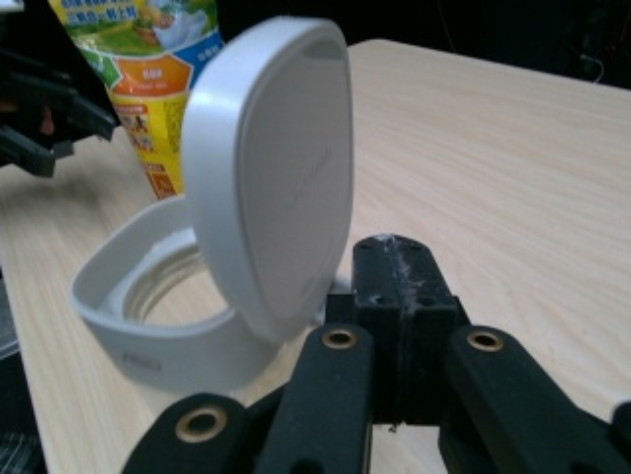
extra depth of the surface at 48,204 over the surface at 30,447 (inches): 3.6
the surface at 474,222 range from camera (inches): 12.4
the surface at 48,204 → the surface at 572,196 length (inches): 18.6
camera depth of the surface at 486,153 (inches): 15.3
